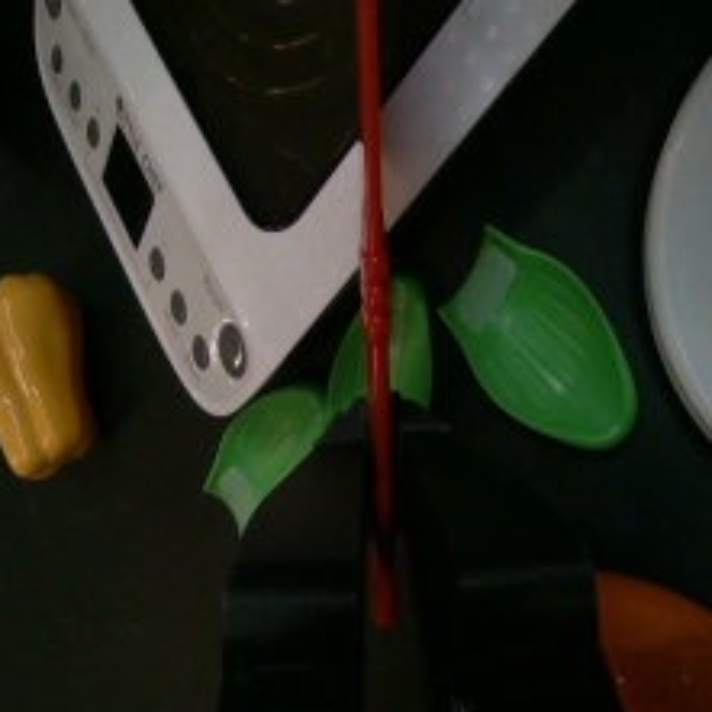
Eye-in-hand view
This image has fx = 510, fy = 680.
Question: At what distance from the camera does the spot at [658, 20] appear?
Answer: 12.4 centimeters

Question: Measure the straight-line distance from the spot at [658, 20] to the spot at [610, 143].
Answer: 2.4 centimeters

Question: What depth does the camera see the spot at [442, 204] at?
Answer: 14.5 centimeters

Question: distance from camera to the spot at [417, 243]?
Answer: 14.8 centimeters

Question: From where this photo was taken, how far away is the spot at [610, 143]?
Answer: 12.8 centimeters

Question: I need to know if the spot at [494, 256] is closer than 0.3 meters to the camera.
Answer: yes

